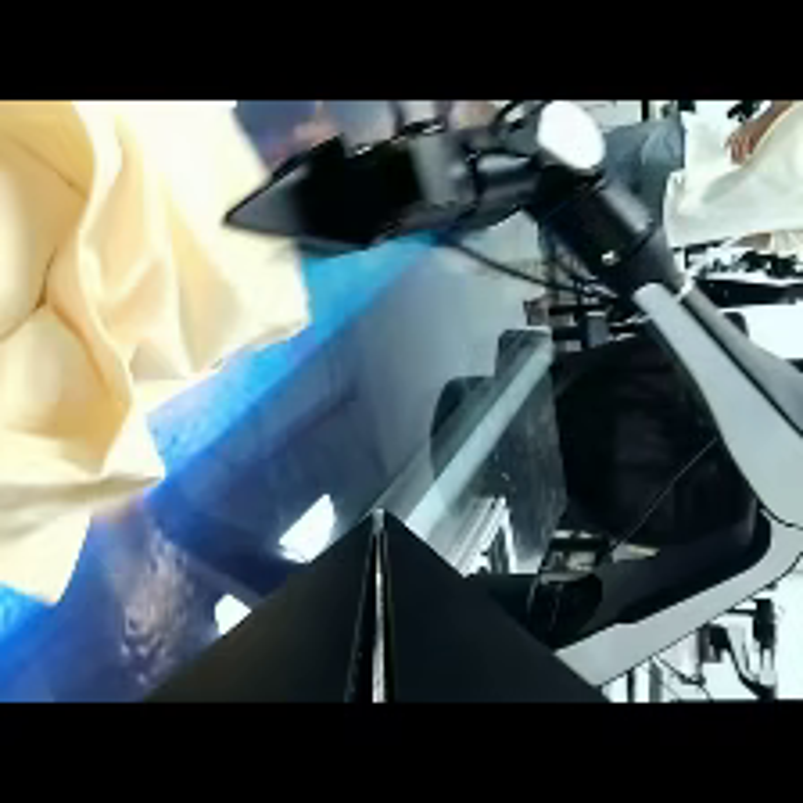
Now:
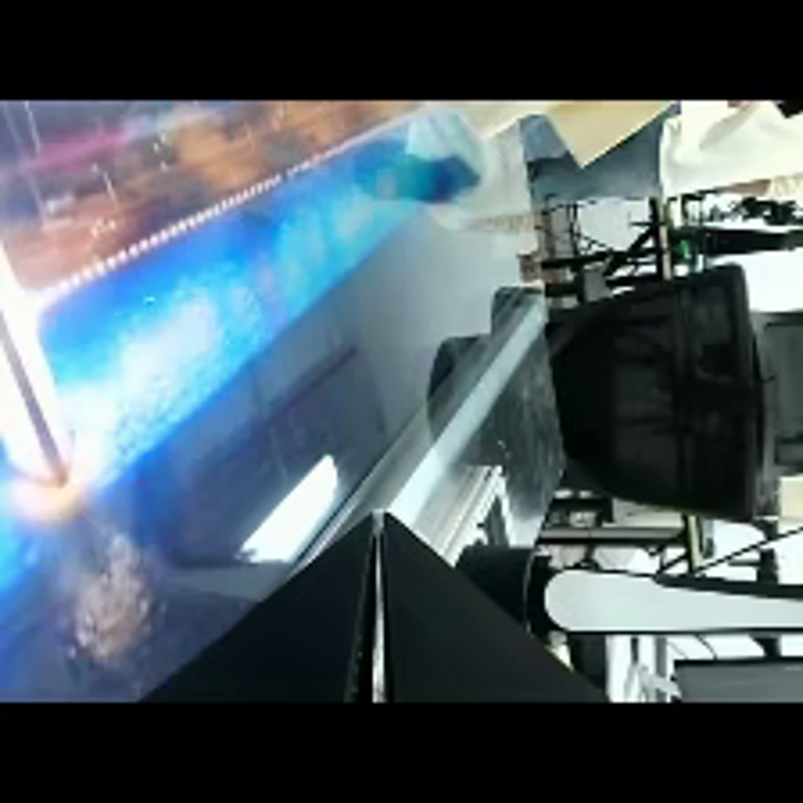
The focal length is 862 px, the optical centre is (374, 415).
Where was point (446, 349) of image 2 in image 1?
[451, 388]
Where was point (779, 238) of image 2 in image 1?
[779, 291]
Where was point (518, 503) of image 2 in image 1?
[520, 538]
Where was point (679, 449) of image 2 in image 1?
[678, 495]
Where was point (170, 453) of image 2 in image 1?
[189, 475]
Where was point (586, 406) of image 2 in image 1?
[587, 450]
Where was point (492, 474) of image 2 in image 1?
[496, 507]
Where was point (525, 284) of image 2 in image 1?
[531, 328]
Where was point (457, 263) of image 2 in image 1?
[464, 305]
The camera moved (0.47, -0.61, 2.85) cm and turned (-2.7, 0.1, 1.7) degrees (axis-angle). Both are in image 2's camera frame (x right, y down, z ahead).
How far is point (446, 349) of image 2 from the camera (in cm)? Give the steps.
Same point in image 1: (451, 388)
Lens distortion: small
Corrected for the turn = (451, 388) rotated by (2.7, -0.1, -1.7) degrees = (448, 345)
Parallax in y = 345 - 349 = -4 px, too small to triangulate
Depth by eye: about 90.9 cm
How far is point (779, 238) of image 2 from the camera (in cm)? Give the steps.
Same point in image 1: (779, 291)
Lens distortion: small
Corrected for the turn = (779, 291) rotated by (2.7, -0.1, -1.7) degrees = (776, 237)
Parallax in x = 776 - 779 = -3 px, too small to triangulate
Depth by eye: about 252.0 cm
